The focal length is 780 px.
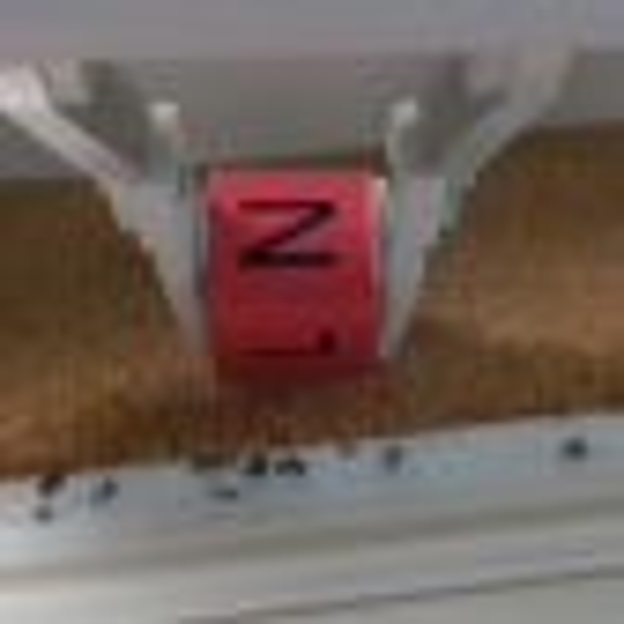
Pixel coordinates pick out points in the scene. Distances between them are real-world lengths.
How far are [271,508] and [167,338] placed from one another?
6.4 cm

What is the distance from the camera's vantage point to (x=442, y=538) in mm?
139

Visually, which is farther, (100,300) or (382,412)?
(100,300)

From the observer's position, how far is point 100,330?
0.20 m

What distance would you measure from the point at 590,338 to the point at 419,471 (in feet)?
0.18

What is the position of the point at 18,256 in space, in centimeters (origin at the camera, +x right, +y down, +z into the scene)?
(-10.4, -2.0, 27.3)

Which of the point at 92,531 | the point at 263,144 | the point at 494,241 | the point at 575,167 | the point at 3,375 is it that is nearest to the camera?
the point at 92,531

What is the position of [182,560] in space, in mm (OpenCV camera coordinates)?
(-24, 43, 138)

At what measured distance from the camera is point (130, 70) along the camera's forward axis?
0.40 meters

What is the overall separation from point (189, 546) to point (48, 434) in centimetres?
3.9

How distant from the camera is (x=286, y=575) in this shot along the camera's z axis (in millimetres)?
133

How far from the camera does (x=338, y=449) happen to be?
5.98 inches

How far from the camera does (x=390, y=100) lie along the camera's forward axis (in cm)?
42.4

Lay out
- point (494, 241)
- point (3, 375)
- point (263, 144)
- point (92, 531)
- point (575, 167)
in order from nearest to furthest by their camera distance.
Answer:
point (92, 531) → point (3, 375) → point (494, 241) → point (575, 167) → point (263, 144)

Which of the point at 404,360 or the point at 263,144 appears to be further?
the point at 263,144

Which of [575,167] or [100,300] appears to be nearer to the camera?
[100,300]

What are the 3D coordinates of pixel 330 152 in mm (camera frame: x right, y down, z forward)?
(6, -86, 418)

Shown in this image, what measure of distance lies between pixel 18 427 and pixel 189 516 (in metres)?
0.04

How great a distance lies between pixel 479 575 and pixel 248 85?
33.5 cm

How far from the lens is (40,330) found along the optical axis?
208mm

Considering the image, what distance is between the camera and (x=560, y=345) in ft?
0.58

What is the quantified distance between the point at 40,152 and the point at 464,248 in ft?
0.81

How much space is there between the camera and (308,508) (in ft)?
0.48
